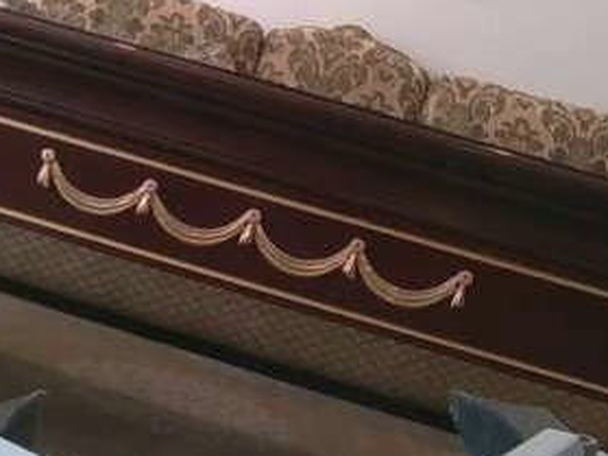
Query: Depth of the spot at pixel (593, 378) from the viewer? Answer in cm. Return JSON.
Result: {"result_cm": 86.9}
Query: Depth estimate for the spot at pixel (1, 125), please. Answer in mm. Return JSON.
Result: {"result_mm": 848}
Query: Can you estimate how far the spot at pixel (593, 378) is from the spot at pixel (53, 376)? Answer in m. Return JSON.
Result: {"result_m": 0.933}
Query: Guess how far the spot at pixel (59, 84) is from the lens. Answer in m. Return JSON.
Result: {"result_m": 0.841}
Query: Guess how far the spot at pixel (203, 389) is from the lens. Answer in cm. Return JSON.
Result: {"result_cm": 171.0}
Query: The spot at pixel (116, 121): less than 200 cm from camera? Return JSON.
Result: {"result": true}
